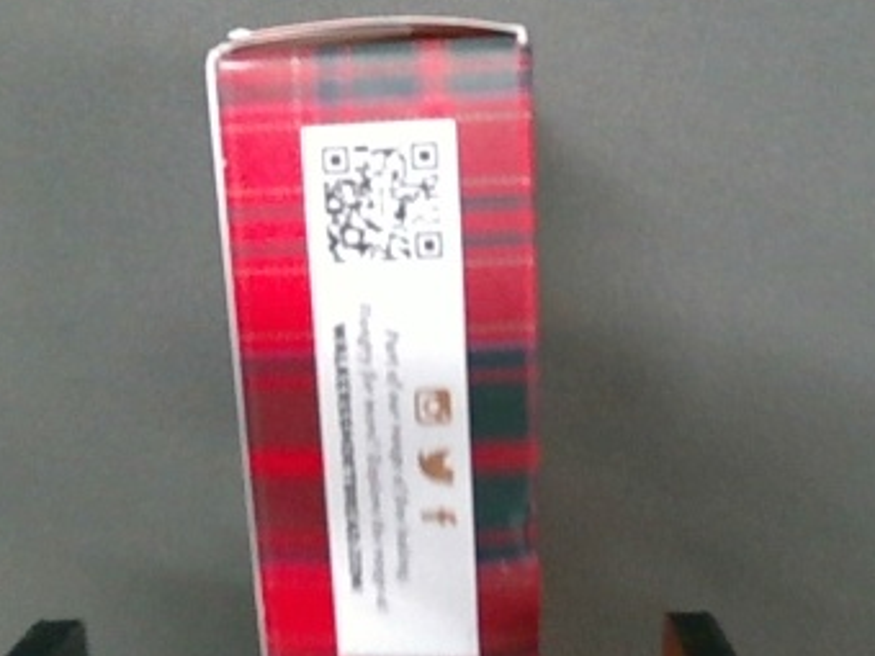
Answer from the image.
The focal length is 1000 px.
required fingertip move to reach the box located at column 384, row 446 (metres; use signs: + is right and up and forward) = (0.004, 0.036, -0.018)
